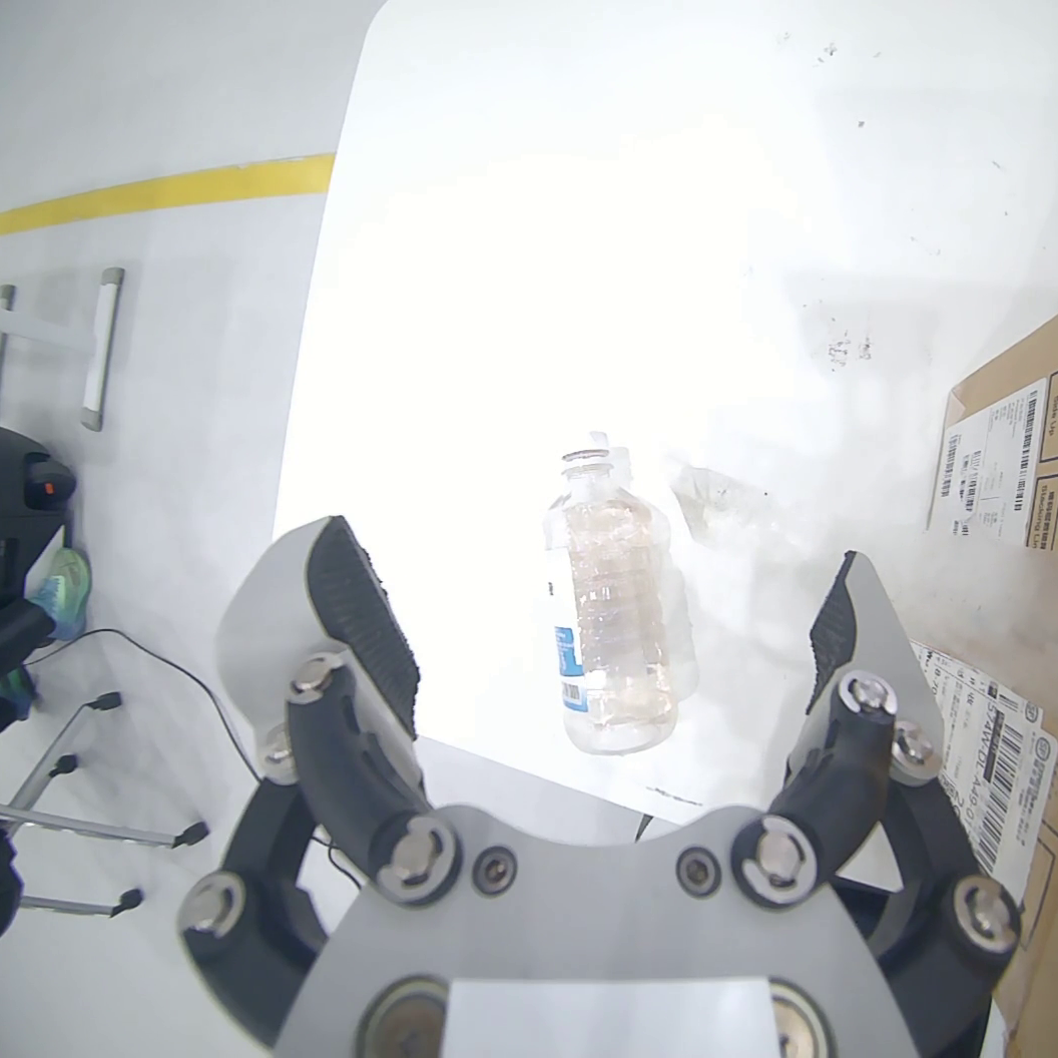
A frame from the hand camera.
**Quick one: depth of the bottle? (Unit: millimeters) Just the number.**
285

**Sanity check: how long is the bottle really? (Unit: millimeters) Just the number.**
196

